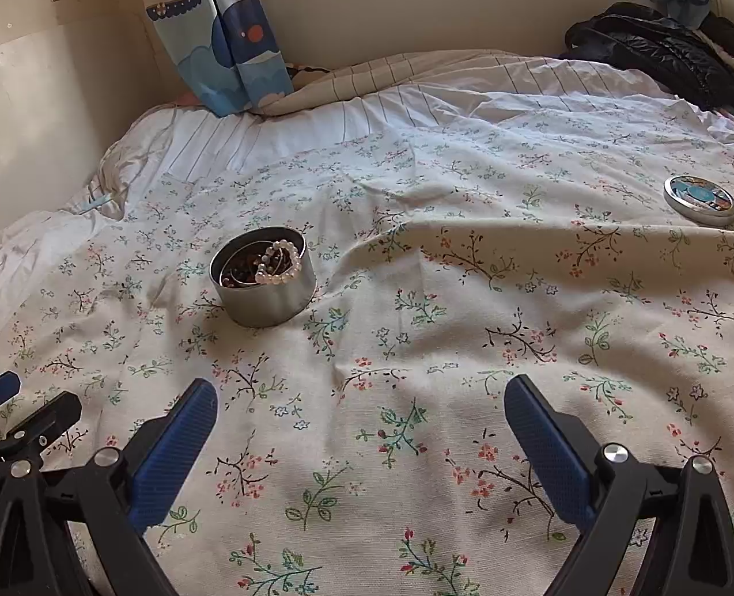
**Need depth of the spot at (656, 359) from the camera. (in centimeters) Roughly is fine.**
Estimated at 16 cm.

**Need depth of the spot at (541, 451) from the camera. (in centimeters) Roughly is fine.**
Estimated at 8 cm.

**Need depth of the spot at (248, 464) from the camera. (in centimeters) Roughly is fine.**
Estimated at 19 cm.

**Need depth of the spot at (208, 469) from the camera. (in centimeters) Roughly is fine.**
Estimated at 20 cm.

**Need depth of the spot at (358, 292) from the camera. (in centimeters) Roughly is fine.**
Estimated at 31 cm.

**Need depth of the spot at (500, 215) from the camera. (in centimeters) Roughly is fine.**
Estimated at 31 cm.

